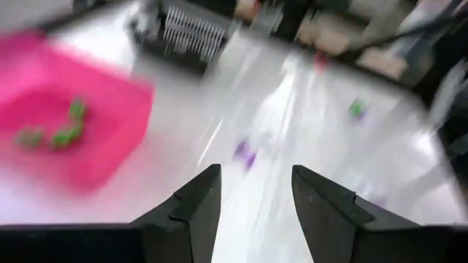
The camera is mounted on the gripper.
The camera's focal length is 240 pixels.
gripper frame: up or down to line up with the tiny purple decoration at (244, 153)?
down
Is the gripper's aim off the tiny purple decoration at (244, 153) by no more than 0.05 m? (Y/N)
N
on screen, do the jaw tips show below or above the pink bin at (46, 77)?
below
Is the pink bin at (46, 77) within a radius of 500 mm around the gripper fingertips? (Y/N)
Y
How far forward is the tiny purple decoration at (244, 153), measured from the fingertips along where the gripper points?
around 20.2 cm
